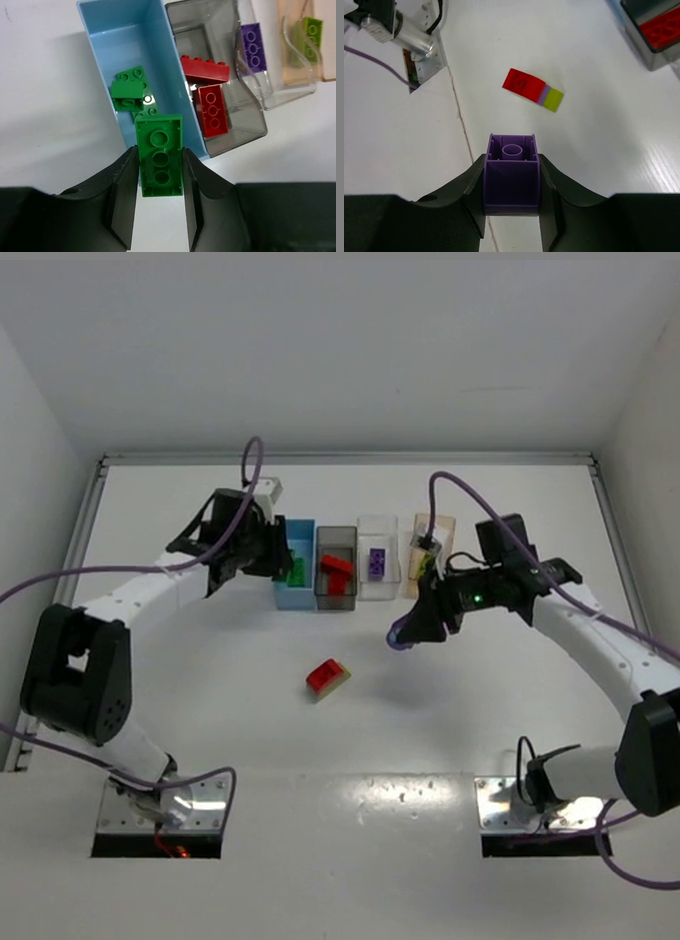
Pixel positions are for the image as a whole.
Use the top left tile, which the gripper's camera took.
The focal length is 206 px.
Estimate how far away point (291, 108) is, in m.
0.320
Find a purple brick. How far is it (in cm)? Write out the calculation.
Location: (253, 47)
Endpoints: (249, 24), (257, 72)
Size in pixels = sqrt((257 - 249)^2 + (72 - 24)^2) = 49 px
Physical size: about 6.2 cm
Distance from the camera = focal length * physical size / size in pixels = 206 * 6.2 / 49 = 26.1 cm
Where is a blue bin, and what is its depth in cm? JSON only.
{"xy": [105, 31], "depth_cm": 23.7}
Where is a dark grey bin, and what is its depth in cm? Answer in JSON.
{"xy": [210, 15], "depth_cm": 25.3}
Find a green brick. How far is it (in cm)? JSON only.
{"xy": [159, 156], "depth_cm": 15.0}
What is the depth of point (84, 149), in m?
0.242
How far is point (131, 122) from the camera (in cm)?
25.3
